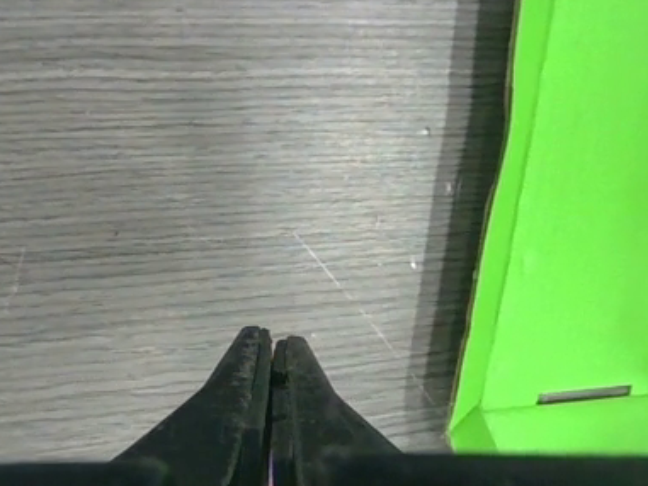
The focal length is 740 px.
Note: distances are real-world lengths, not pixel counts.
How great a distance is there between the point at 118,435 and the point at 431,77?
0.123 metres

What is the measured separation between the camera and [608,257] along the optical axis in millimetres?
219

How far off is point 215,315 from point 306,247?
2.9 cm

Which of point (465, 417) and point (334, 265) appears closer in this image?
point (334, 265)

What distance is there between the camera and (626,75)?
20.2 cm

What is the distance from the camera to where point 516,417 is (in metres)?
0.228

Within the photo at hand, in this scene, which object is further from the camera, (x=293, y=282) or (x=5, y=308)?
(x=293, y=282)

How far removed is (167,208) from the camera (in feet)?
0.574

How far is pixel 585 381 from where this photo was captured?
0.233 metres

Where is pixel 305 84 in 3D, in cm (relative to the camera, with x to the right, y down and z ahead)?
(-0.5, -3.8, 17.6)

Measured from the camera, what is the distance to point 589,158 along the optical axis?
0.207m

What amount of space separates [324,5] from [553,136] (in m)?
0.073

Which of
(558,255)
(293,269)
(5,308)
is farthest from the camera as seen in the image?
(558,255)

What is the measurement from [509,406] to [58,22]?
16.6cm

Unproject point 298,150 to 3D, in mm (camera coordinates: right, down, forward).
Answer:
(-7, -23, 181)

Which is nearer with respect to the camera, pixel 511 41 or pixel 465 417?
pixel 511 41

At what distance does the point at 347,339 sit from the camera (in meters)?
0.202

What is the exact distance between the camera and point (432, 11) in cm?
18.0

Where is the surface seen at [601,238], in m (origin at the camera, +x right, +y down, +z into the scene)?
(0.079, -0.001, 0.216)

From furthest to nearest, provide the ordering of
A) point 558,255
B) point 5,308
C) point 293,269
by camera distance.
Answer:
1. point 558,255
2. point 293,269
3. point 5,308

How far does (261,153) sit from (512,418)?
116 millimetres

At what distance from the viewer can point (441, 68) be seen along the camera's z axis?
0.609 feet
